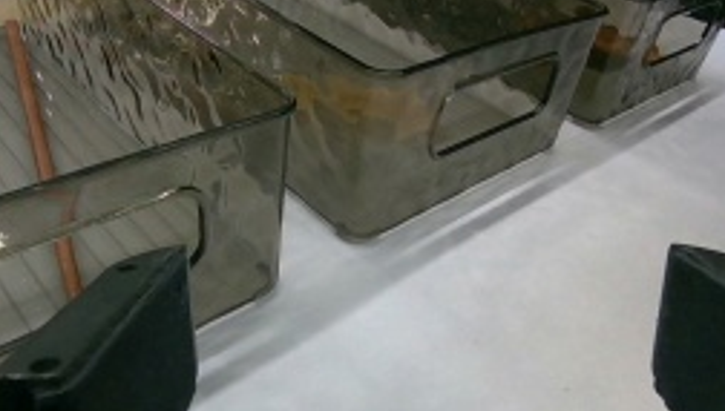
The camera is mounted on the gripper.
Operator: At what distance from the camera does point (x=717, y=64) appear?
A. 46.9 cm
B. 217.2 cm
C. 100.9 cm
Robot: A. 46.9 cm
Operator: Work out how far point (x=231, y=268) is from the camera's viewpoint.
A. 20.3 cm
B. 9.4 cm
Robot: A. 20.3 cm
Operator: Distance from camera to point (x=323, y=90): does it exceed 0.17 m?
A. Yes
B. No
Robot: A. Yes
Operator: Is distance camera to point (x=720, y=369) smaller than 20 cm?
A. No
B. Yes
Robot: B. Yes
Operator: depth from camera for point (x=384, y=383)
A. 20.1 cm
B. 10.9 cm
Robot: A. 20.1 cm
